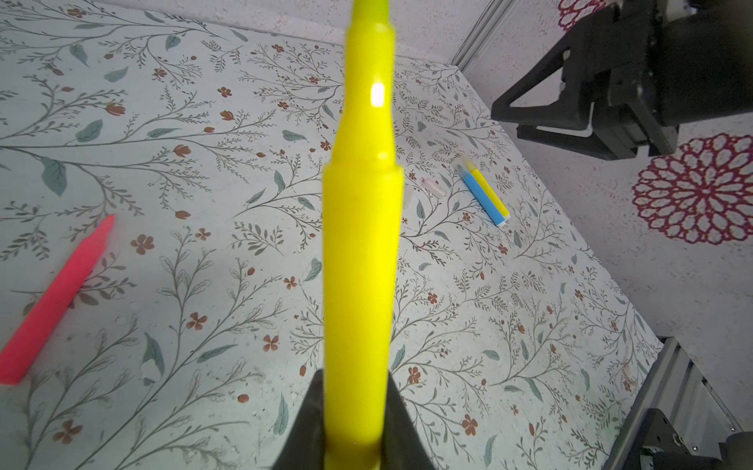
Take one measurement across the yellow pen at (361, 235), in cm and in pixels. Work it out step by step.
True size ≈ 1.5 cm
Edges: (322, 235), (399, 235)
Size in pixels = 399 − 322 = 77 px
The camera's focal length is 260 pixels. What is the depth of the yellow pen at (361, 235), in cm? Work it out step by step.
Distance = focal length × true size ÷ size in pixels = 260 × 1.5 ÷ 77 = 5.1 cm
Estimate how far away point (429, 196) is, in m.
0.410
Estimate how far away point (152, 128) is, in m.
0.279
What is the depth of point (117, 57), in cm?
30.3
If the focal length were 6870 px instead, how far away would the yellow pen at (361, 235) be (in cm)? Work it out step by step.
Distance = focal length × true size ÷ size in pixels = 6870 × 1.5 ÷ 77 = 133.8 cm
